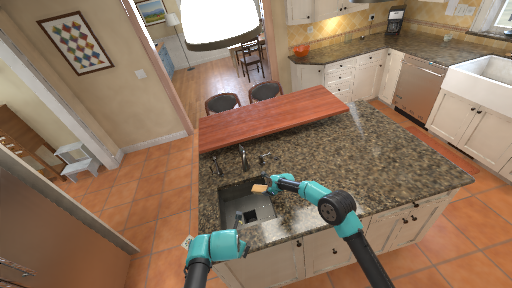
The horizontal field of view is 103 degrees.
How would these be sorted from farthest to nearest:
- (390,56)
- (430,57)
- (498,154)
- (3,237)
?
(390,56) → (430,57) → (498,154) → (3,237)

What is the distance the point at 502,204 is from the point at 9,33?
5.218m

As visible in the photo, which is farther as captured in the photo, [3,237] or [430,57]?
[430,57]

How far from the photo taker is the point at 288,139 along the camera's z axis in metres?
1.675

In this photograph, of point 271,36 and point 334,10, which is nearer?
point 334,10

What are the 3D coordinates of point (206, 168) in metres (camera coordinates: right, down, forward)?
(-0.388, 0.192, 1.594)

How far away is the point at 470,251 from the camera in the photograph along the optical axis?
1631 millimetres

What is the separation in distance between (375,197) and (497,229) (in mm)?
1517

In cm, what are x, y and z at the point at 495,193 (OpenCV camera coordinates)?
(227.4, 47.0, 193.2)

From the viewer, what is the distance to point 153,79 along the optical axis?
2.960 metres

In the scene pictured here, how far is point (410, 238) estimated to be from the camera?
1.589m

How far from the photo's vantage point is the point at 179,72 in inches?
256.77

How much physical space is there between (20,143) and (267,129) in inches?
139.25

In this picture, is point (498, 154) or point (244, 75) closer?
point (498, 154)

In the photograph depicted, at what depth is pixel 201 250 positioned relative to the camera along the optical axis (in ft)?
1.875

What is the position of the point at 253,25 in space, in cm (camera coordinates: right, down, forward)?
(-1.0, -46.0, 78.9)

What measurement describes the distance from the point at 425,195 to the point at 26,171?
2424 millimetres

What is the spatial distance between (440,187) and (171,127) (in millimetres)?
3456

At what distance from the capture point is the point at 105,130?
3269mm

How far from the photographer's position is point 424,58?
7.618 ft

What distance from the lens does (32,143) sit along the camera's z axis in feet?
9.694

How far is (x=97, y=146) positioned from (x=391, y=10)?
464.0 cm

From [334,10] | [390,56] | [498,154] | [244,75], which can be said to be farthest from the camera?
[244,75]
